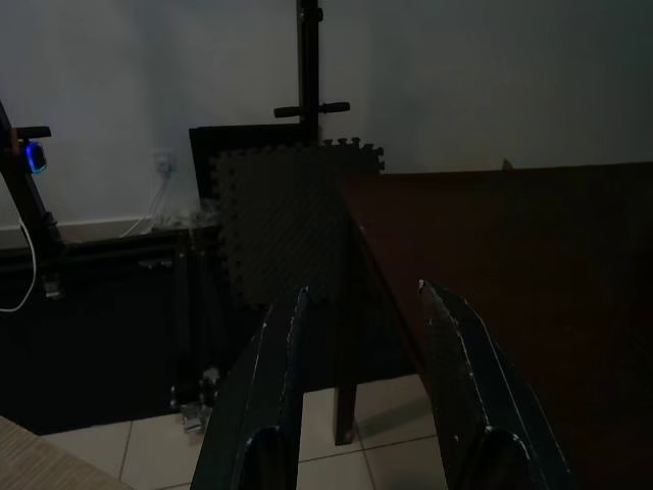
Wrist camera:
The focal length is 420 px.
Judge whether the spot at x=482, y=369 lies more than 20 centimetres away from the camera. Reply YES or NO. NO
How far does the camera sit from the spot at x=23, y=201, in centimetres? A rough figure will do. 110 centimetres
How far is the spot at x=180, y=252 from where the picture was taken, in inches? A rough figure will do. 50 inches
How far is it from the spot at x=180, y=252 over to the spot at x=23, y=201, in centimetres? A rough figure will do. 42 centimetres
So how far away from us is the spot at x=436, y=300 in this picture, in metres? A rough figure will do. 0.10 metres
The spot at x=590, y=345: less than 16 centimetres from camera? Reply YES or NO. NO
